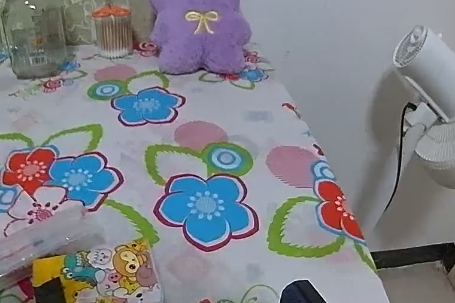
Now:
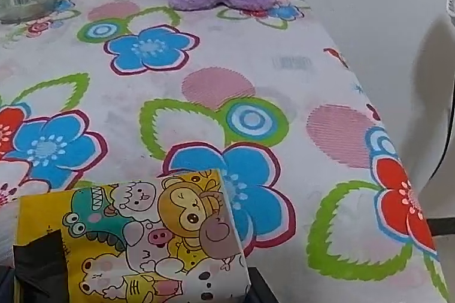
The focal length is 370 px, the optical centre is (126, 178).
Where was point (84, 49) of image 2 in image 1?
[95, 105]
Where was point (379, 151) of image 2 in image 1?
[321, 176]
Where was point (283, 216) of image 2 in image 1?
[250, 219]
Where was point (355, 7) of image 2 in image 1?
[314, 65]
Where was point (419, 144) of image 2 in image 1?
[378, 181]
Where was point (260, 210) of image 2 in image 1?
[234, 216]
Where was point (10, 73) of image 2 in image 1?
[35, 121]
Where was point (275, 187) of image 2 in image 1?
[243, 202]
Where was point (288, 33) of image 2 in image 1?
[254, 92]
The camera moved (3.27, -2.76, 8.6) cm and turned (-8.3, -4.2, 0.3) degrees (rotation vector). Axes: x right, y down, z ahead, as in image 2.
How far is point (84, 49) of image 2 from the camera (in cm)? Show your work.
In image 1: (95, 105)
Lens distortion: too large to triangulate
Depth ≈ 32.8 cm
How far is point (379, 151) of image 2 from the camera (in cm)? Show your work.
In image 1: (321, 176)
Lens distortion: too large to triangulate
Depth ≈ 20.1 cm
